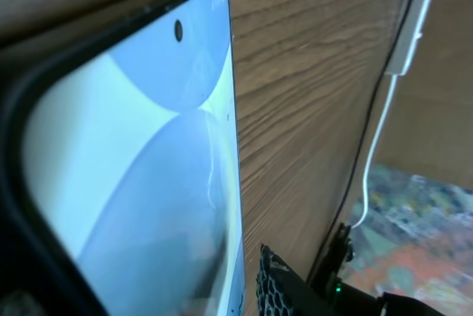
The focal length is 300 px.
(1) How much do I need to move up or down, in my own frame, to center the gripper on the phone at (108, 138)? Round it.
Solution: up by 0.05 metres
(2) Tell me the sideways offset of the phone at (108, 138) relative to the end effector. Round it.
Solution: left by 0.02 metres
